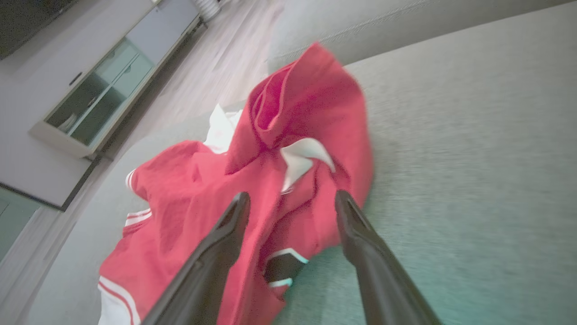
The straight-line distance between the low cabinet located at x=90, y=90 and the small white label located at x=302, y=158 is 227.8 centimetres.
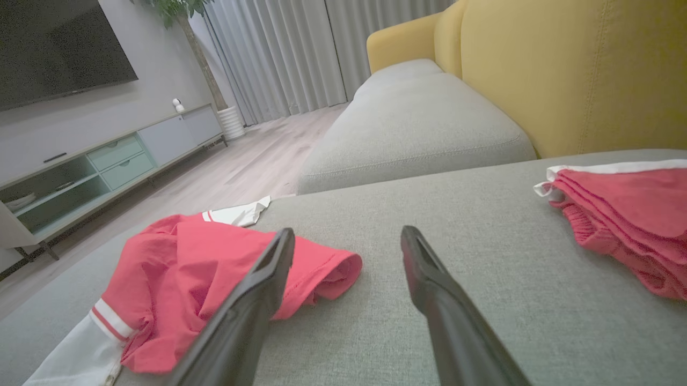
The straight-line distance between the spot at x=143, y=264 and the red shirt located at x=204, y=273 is 10.8 centimetres.
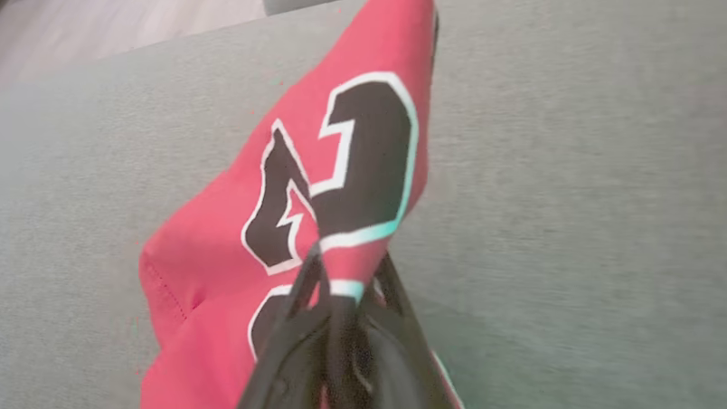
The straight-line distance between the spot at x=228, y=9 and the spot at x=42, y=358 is 112.3 centimetres.
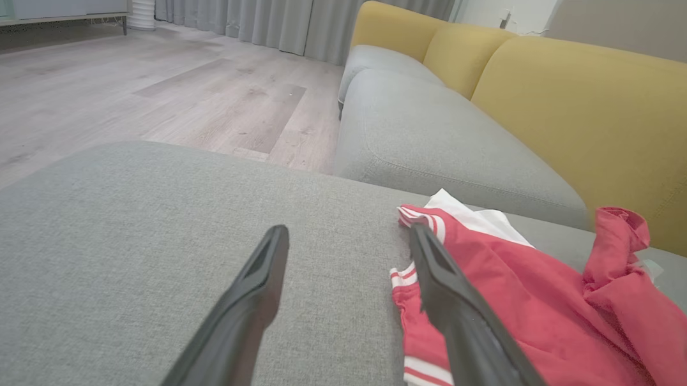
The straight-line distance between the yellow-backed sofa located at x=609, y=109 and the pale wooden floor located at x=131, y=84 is 195.7 centimetres.
